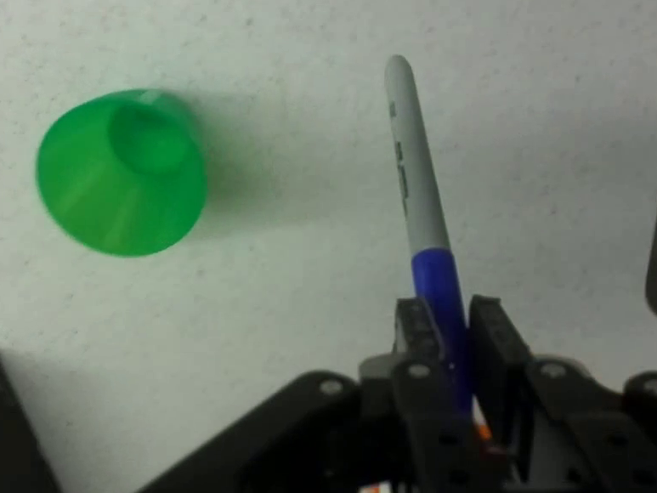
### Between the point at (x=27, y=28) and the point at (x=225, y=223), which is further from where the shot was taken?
the point at (x=225, y=223)

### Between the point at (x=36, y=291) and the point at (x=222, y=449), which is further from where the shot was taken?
the point at (x=36, y=291)

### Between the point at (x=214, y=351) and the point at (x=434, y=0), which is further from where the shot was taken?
the point at (x=214, y=351)

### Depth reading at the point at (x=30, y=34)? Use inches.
~13 inches

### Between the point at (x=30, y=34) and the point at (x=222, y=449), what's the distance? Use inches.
~12 inches

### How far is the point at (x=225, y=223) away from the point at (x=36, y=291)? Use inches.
~5 inches

